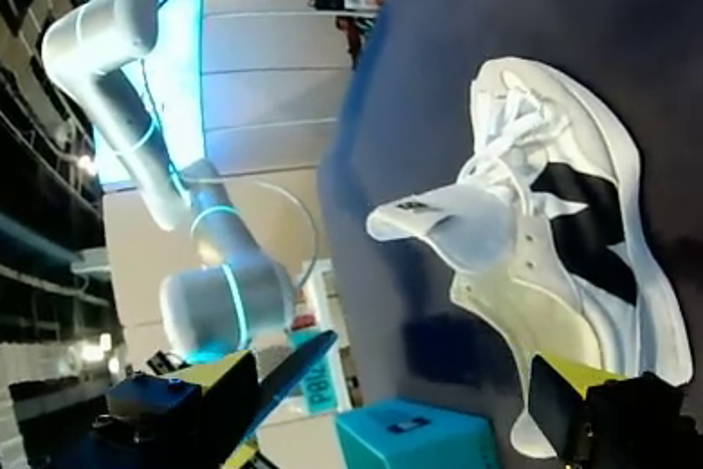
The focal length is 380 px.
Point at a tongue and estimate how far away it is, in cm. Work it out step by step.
Position in the image: (464, 222)
Edges: (395, 201), (511, 246)
Span in the image = √((511 - 395)² + (246 - 201)²) = 124 px
Actual span ≈ 6.7 cm
Depth = focal length · actual span / span in the image = 380 · 6.7 / 124 = 20.5 cm
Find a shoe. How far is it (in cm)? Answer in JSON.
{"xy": [536, 228], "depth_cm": 20.2}
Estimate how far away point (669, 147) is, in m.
0.194
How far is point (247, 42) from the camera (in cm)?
245.8
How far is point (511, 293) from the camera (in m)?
0.223
